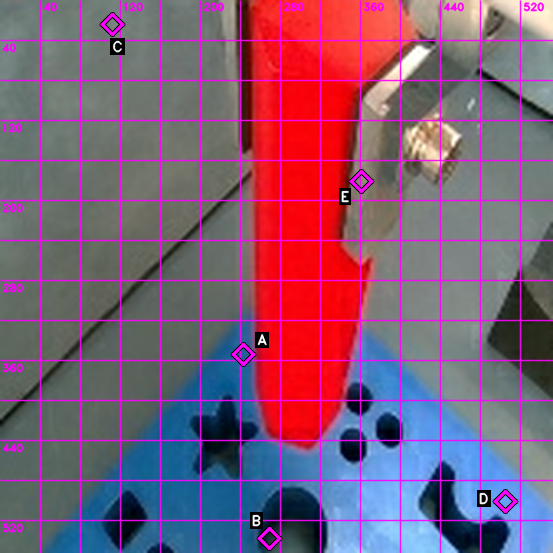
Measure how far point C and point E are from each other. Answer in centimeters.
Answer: 38.1cm.
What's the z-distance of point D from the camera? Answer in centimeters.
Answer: 32.0cm.
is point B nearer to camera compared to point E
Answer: Nope.
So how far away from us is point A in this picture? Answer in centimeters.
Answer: 37.2cm.
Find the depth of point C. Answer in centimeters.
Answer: 43.9cm.
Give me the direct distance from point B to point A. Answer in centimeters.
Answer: 9.7cm.
